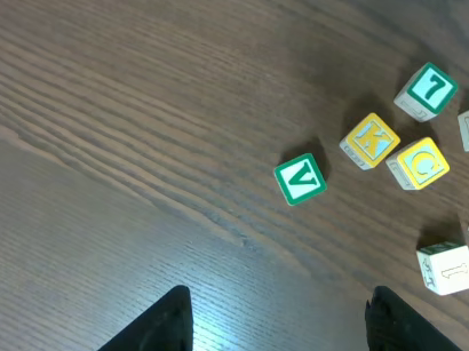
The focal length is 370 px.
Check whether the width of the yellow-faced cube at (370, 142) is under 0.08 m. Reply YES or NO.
YES

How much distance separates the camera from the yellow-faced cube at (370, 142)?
approx. 0.271 m

